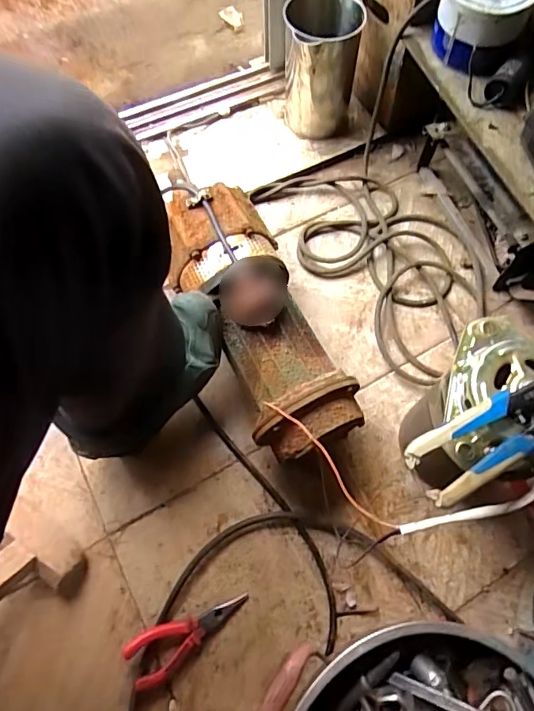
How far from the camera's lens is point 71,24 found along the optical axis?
3.198 ft

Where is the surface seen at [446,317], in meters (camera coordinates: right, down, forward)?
(0.295, -0.064, 0.768)

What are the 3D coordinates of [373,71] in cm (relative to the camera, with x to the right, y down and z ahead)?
(19.9, -53.4, 85.0)

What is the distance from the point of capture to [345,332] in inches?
29.96

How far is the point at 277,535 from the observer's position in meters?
0.658

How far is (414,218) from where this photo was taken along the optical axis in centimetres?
83.0

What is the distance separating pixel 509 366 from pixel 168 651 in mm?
516

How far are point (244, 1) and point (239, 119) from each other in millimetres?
326

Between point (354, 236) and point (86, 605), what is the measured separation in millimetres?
661

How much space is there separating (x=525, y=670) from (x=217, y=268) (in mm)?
557

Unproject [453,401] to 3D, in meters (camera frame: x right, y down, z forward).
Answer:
(0.189, 0.046, 0.479)

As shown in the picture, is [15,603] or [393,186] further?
[393,186]

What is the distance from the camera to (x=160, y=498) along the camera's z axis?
2.231 feet

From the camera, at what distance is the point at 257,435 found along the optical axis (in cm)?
60.3

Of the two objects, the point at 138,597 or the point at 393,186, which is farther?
the point at 393,186

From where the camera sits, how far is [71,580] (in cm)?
64.8

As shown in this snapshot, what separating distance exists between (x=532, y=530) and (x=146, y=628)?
20.38 inches

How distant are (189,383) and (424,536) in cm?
37.5

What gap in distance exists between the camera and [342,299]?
78.0 cm

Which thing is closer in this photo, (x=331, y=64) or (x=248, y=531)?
(x=248, y=531)

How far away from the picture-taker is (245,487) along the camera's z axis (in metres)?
0.680

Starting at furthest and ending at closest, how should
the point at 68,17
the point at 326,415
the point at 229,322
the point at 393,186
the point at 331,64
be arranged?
the point at 68,17 → the point at 393,186 → the point at 331,64 → the point at 229,322 → the point at 326,415

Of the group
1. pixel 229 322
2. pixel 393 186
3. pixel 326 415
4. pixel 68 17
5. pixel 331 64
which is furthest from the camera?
pixel 68 17
